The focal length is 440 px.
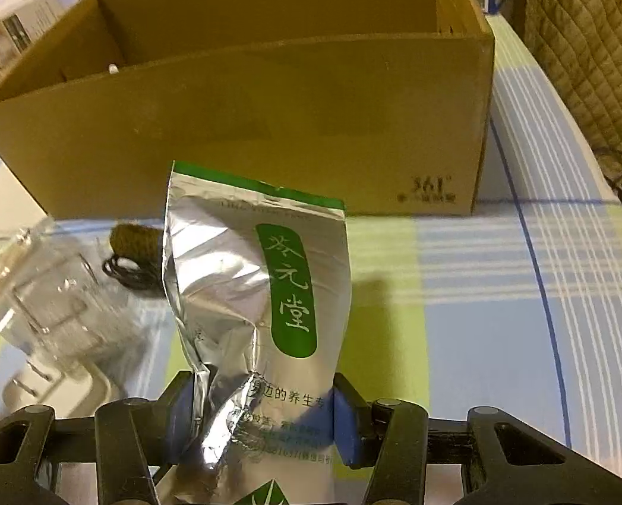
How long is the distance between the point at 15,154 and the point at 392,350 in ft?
0.947

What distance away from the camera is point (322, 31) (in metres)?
0.389

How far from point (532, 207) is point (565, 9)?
43.3 centimetres

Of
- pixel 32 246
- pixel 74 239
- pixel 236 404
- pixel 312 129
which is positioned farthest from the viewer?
pixel 74 239

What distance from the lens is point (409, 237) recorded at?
27.6cm

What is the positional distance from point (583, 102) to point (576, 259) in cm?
51.5

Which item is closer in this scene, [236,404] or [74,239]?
[236,404]

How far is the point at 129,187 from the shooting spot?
28.8 centimetres

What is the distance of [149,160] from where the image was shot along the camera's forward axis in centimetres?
26.5

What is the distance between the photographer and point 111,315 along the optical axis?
0.803 ft

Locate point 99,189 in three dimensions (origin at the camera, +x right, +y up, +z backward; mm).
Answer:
(-152, 48, -294)

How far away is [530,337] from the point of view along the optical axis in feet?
0.733

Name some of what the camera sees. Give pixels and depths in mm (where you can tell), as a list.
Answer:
- white plug [53, 388]: 208 mm
- silver tea pouch [255, 293]: 131 mm
- padded chair [618, 13]

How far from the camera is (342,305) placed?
138 mm

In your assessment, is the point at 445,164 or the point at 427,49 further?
the point at 445,164

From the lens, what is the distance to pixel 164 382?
9.34 inches

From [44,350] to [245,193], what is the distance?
0.548 feet

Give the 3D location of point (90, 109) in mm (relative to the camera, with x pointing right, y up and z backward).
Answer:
(-127, 87, -230)
